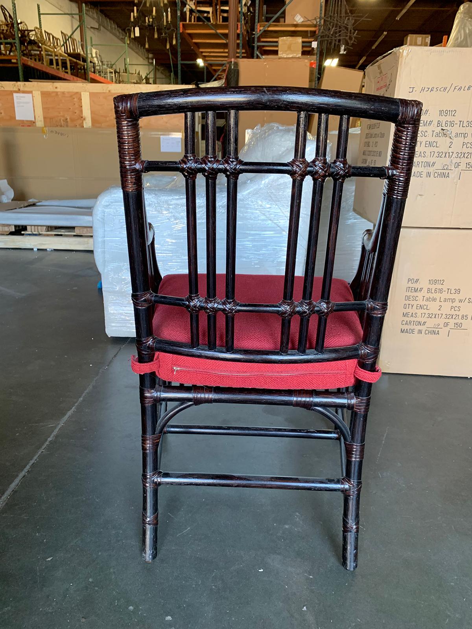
> Distance from the dark stained rattan frame at (194, 302) to the curved top rail at (270, 101) in m? A rough figure will do.
approximately 0.4 meters
> what is distance of the red seat cushion at (255, 336) to the camera
Report lengths in m. A rough figure will do.
approximately 1.3 meters
> Tell me how far into the scene the dark stained rattan frame at (194, 302) sits, measured from the camera. Report lengths in m. A rough figure will do.
approximately 1.2 meters
> Could you estimate how far the point at (168, 105) is from the camera in m? A rough figure will do.
approximately 1.1 meters
> the depth at the curved top rail at (270, 101) in m? A rough figure will do.
approximately 1.0 meters
